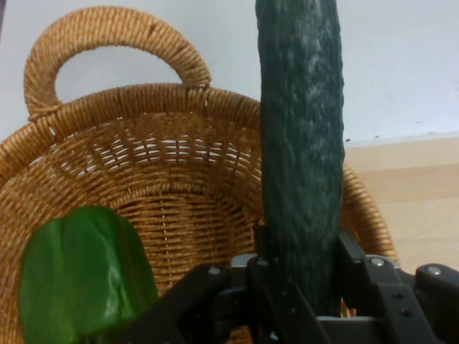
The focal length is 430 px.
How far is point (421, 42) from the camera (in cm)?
34.6
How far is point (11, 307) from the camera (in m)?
0.277
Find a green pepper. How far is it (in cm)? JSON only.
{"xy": [79, 276], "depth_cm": 23.7}
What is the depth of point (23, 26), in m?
0.380
